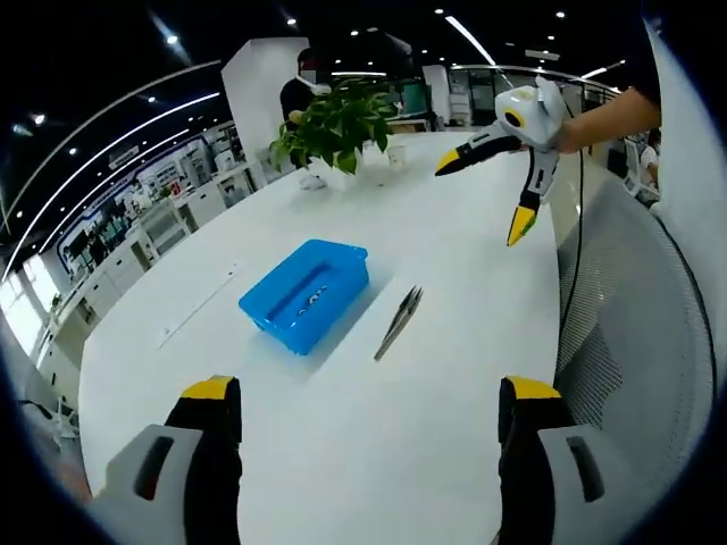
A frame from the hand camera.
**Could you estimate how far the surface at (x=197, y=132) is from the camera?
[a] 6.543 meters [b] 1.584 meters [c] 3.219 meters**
c

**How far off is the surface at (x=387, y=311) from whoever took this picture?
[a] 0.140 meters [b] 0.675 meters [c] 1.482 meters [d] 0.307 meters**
d

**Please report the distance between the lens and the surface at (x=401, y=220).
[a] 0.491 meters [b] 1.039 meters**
a

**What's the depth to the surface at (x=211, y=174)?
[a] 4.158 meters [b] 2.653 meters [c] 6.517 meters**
b

